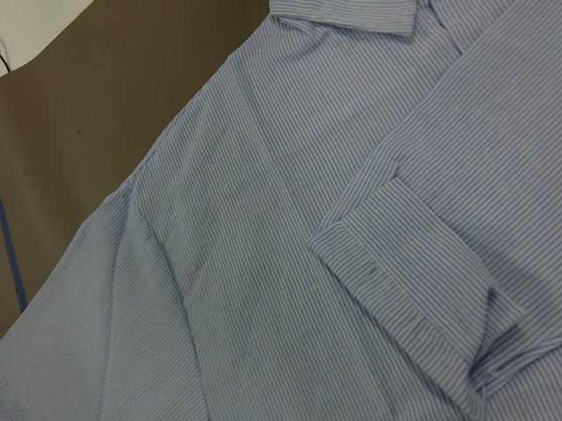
Input: Estimate, in the real 3D scene, the distance from point column 281, row 360 to point column 415, row 167.
(A) 69 mm
(B) 148 mm
(C) 319 mm
Output: B
Input: I'd like the distance from the camera to point column 281, row 360.
(A) 145 mm
(B) 262 mm
Output: B
Input: how far is it point column 316, row 126 to point column 170, row 296
(A) 166 mm
(B) 325 mm
Output: A
Input: Point column 34, row 286 or point column 415, row 167, which one's closer?
(A) point column 415, row 167
(B) point column 34, row 286
Output: A
Input: Point column 69, row 245 is it farther from camera than point column 170, row 296?
(A) No
(B) Yes
Output: B
